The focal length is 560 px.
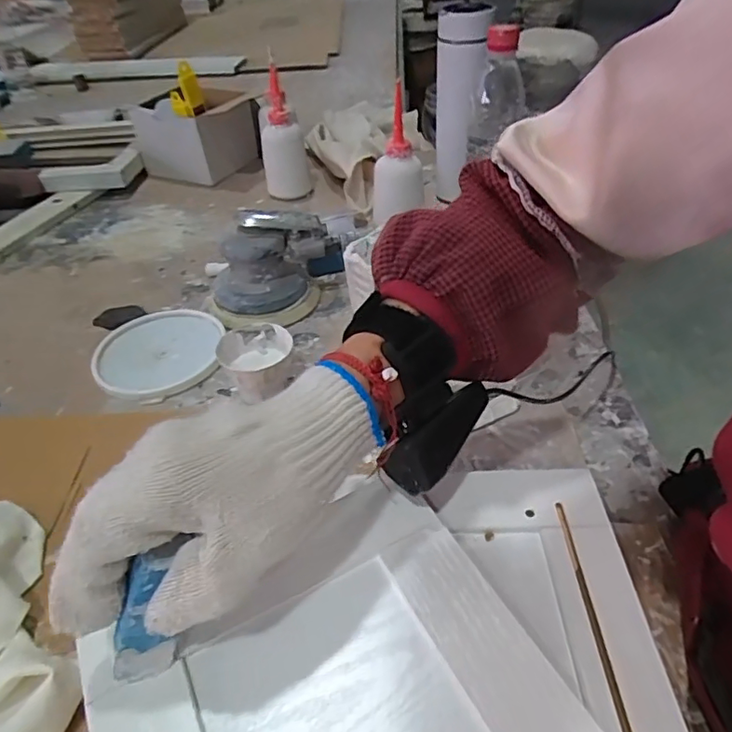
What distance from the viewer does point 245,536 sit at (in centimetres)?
21.2

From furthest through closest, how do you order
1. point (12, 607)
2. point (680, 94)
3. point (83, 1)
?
point (83, 1)
point (12, 607)
point (680, 94)

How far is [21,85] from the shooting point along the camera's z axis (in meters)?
1.262

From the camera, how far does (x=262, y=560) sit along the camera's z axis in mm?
217

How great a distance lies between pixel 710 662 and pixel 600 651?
0.074 metres

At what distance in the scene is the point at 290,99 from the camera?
1.150 meters

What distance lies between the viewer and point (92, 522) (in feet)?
0.671

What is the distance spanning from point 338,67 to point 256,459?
1395mm

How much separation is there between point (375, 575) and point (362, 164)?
1.912 ft

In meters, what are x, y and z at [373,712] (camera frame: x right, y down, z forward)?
(0.003, 0.144, 0.233)

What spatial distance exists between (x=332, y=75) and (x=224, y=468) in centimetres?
132.8

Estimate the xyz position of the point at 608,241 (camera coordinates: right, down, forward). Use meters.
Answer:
(0.115, -0.059, 0.265)

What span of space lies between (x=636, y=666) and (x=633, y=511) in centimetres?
14.9

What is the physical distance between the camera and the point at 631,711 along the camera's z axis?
0.242 meters

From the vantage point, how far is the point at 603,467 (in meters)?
0.412

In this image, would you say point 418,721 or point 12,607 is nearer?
point 418,721

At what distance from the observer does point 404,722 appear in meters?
0.229

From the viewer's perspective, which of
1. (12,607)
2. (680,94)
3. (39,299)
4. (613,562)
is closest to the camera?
(680,94)

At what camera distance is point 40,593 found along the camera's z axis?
1.163 feet

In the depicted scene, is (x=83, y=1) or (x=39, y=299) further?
(x=83, y=1)

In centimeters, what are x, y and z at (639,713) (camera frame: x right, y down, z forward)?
(11.7, 14.9, 24.0)

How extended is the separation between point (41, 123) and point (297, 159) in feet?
1.842
